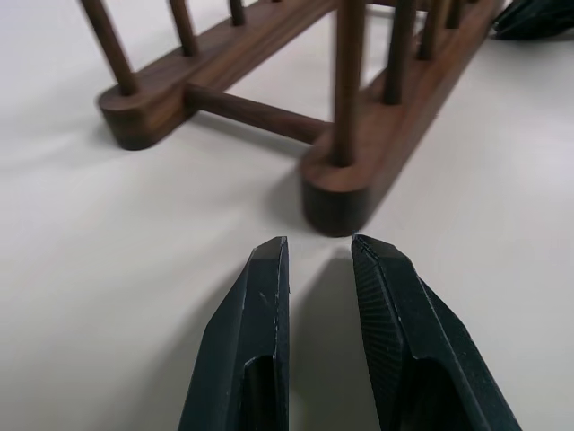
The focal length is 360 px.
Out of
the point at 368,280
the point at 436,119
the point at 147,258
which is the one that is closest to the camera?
the point at 368,280

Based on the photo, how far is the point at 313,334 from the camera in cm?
8.9

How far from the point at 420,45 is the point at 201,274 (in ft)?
0.39

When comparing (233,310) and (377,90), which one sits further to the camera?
(377,90)

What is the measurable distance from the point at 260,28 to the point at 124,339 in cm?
15.7

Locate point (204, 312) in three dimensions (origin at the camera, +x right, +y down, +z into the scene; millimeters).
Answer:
(-23, 26, 96)

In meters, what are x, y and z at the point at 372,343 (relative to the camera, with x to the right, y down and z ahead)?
(0.019, 0.028, 0.077)

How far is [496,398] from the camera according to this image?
0.180 ft

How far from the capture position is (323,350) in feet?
0.28

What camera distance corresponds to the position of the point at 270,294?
2.84 inches

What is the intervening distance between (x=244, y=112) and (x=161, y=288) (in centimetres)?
7.4

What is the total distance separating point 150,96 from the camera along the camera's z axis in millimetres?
136

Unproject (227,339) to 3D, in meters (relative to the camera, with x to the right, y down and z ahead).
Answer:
(-0.011, 0.023, 0.064)

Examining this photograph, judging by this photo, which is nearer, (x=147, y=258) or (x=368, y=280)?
(x=368, y=280)

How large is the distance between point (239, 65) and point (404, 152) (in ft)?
0.32

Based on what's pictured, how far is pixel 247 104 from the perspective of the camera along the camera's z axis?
0.454 ft

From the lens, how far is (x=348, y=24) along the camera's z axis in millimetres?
72

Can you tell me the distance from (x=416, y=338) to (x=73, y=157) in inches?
5.78

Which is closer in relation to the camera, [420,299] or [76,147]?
[420,299]

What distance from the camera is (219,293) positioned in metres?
0.10

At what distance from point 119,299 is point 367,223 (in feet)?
0.25

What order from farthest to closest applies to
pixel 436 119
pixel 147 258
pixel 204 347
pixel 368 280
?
1. pixel 436 119
2. pixel 147 258
3. pixel 368 280
4. pixel 204 347

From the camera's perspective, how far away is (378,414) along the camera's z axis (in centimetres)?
7.2
